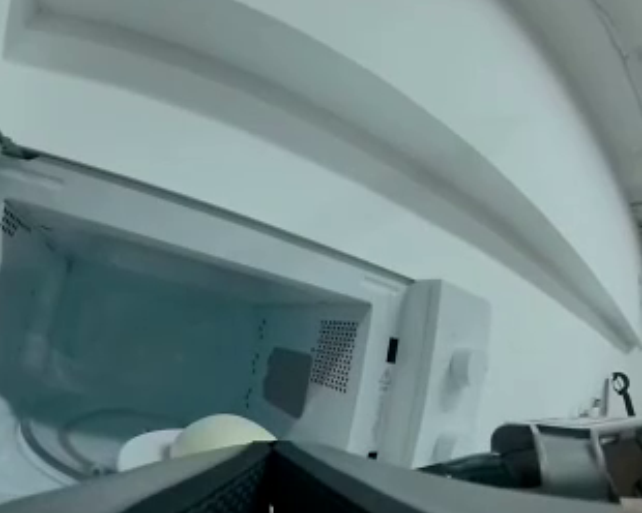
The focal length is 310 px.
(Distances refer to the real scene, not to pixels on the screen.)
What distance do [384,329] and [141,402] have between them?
344mm

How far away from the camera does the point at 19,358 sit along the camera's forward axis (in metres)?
0.241

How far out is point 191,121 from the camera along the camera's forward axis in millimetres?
560

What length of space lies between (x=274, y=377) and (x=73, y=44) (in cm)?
72.9

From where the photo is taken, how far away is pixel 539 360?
123.7 cm

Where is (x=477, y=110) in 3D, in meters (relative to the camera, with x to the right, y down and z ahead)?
(0.454, -0.424, 0.843)

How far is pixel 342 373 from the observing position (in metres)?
0.274

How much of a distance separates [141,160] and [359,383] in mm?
512

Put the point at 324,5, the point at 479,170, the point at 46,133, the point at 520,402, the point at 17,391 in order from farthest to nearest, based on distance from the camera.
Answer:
the point at 520,402 > the point at 479,170 > the point at 324,5 > the point at 46,133 > the point at 17,391

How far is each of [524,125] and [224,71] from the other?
1.055 metres

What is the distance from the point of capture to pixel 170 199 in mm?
188

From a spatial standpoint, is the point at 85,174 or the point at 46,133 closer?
the point at 85,174

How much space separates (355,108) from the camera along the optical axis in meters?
0.729

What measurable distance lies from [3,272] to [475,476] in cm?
31.6

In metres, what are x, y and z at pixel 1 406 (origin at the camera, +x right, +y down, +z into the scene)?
(-0.271, 0.123, 0.166)

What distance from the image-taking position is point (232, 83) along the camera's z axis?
0.625m

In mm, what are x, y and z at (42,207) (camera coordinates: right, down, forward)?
(-163, -34, 144)

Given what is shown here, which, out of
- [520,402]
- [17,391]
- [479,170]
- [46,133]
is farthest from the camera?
[520,402]

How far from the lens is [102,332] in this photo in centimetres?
35.6

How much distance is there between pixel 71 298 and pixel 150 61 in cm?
49.9

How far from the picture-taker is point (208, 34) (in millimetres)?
545

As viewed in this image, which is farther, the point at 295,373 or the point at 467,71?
the point at 467,71

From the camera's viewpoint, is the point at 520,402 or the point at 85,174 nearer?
the point at 85,174
